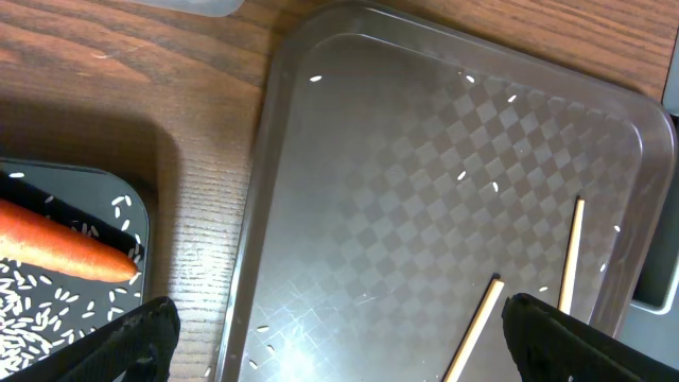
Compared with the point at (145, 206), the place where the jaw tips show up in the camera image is lower.
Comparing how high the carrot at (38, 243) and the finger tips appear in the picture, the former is higher.
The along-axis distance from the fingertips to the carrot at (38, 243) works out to 7 centimeters.
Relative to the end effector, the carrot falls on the left.
